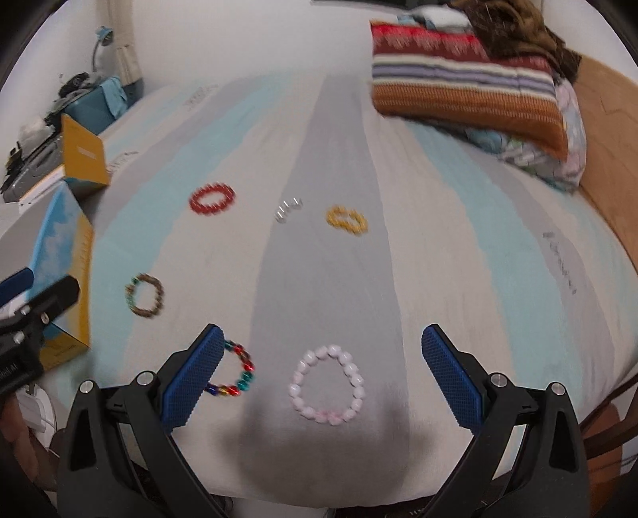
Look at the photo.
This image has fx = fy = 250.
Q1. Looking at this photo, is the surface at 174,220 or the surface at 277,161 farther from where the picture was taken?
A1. Farther: the surface at 277,161

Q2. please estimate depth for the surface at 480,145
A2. I'd estimate 61.4 cm.

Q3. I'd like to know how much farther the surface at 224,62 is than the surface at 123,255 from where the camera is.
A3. Roughly 57.5 cm farther from the camera.

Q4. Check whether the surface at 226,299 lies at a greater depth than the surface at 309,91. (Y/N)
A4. N

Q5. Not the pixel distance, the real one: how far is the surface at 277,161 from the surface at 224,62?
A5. About 97.8 cm, straight-line.

